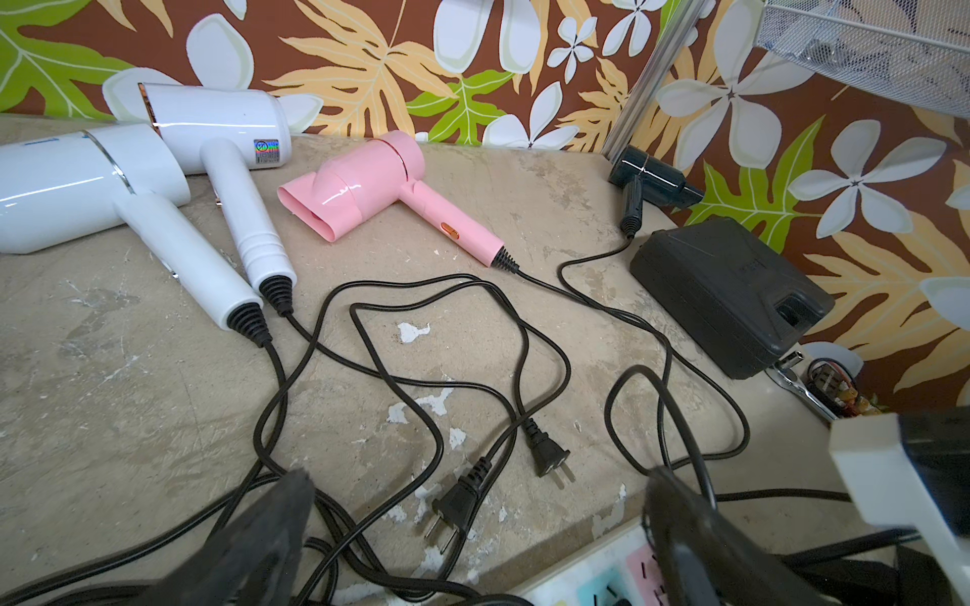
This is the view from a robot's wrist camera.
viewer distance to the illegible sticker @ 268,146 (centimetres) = 35.9
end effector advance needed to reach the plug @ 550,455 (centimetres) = 12.1
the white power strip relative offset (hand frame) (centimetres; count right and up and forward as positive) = 8.1, -15.0, 5.4
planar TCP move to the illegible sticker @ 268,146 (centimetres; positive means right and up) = -22.6, 6.0
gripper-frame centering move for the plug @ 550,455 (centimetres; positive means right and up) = 5.4, -13.4
